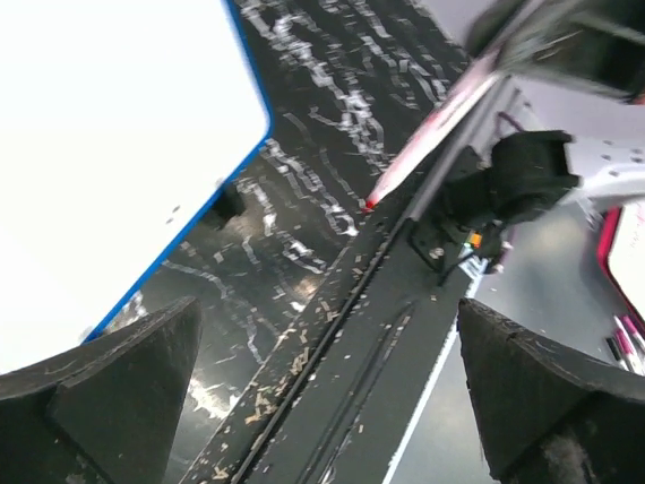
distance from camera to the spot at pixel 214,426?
Roughly 0.343 m.
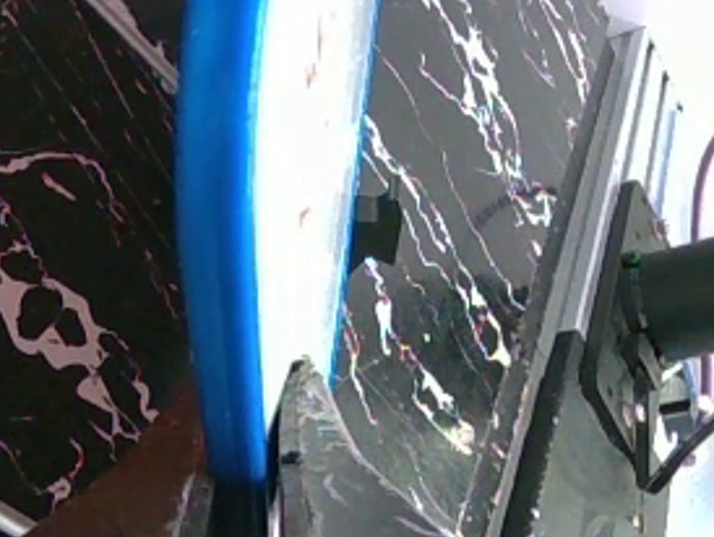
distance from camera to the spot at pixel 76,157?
Roughly 0.272 m.
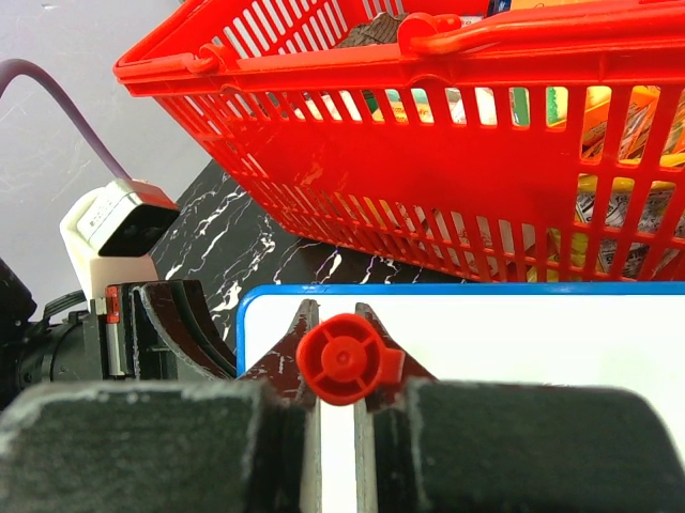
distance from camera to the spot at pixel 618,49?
Roughly 0.134 m.
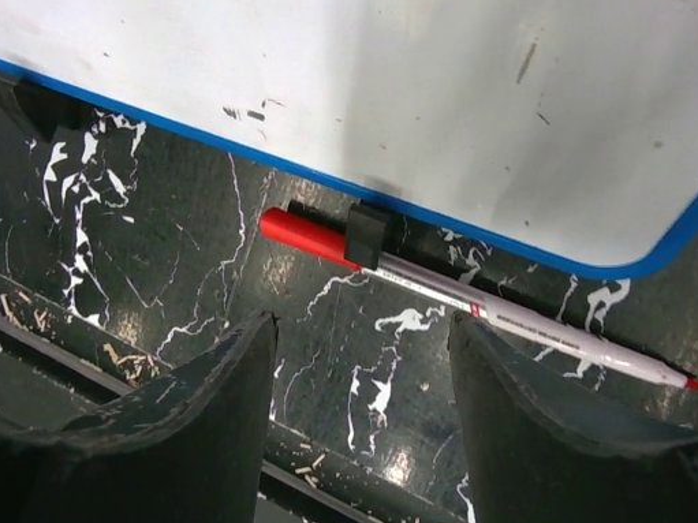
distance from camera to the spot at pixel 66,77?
Roughly 0.204 m.
